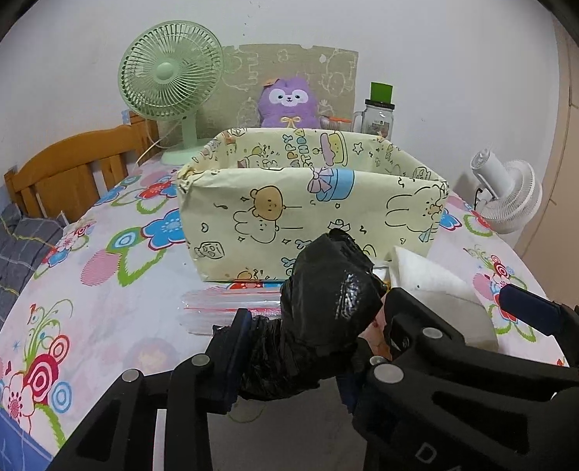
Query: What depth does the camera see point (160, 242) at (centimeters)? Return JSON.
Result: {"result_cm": 23.9}
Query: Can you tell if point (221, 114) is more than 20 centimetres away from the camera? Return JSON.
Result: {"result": true}
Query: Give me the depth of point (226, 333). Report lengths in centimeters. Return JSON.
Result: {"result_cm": 8.7}
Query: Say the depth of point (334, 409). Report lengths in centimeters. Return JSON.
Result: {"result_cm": 11.2}
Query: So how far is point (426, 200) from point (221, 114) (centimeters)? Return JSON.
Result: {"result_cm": 59.9}
